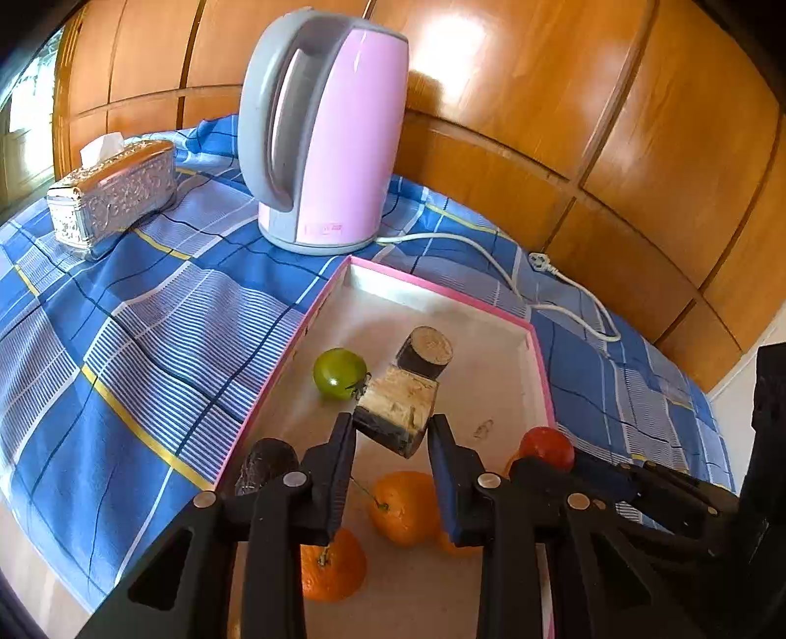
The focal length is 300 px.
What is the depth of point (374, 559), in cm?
12.8
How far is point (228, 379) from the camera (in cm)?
17.3
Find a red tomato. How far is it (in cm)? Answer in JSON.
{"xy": [544, 442], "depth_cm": 12.4}
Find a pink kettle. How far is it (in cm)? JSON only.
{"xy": [323, 96], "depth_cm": 17.6}
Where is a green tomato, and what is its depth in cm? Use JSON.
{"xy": [339, 369], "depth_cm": 17.3}
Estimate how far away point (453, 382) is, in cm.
22.8
